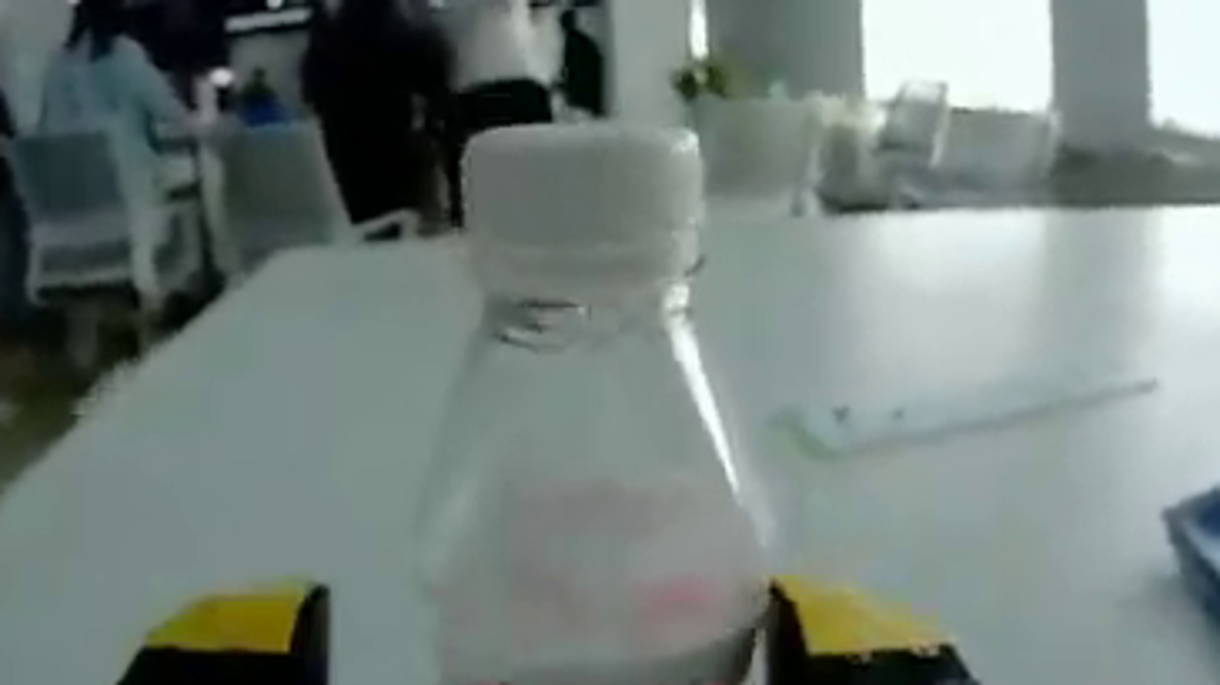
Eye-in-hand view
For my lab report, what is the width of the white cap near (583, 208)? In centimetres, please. Approx. 3.0 cm.
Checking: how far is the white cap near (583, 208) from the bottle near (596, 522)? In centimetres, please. Approx. 3.9 cm.
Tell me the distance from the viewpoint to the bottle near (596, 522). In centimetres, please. Approx. 8.5 cm.
